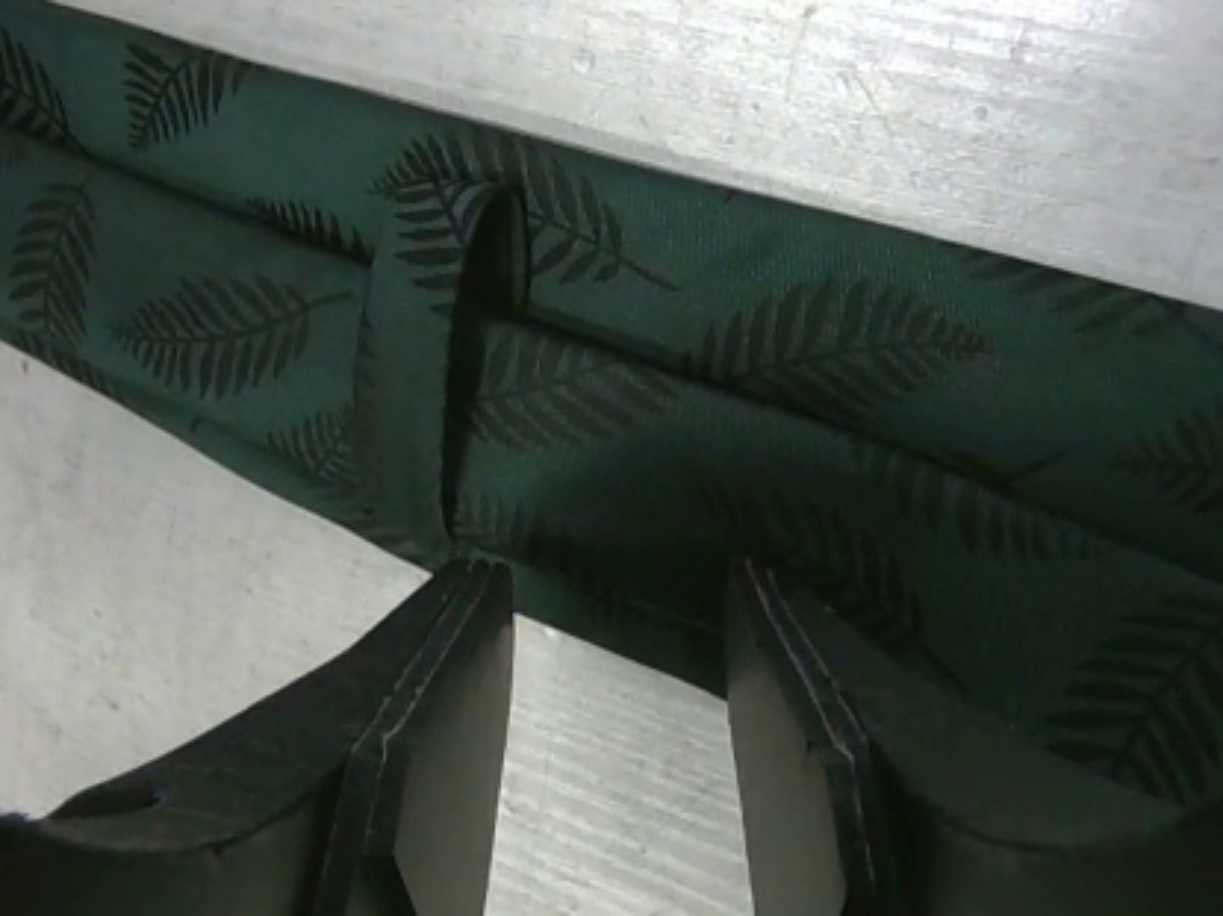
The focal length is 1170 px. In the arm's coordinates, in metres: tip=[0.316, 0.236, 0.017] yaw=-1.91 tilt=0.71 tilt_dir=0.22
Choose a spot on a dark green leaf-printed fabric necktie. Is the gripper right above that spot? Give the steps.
Dark green leaf-printed fabric necktie: at (1203, 546)
Going straight down, the gripper lands at: (610, 559)
Offset right in the picture ≈ 0.068 m
Offset up in the picture ≈ 0.014 m
Picture right, in the arm's axes = (cos(yaw), sin(yaw)) = (cos(-1.91), sin(-1.91)) = (-0.333, -0.943)
Picture up, in the arm's axes = (-sin(yaw), cos(yaw)) = (0.943, -0.333)
Move = offset right · picture right + offset up · picture up = 0.068 · (-0.333, -0.943) + 0.014 · (0.943, -0.333) = (-0.009, -0.069) m
Target = tip + move = (0.316, 0.236) + (-0.009, -0.069) = (0.307, 0.167) m
Distance to move = √((-0.009)² + (-0.069)²) = 0.070 m
Lined up (within 0.02 m)? 0.070 ≥ 0.02, so no
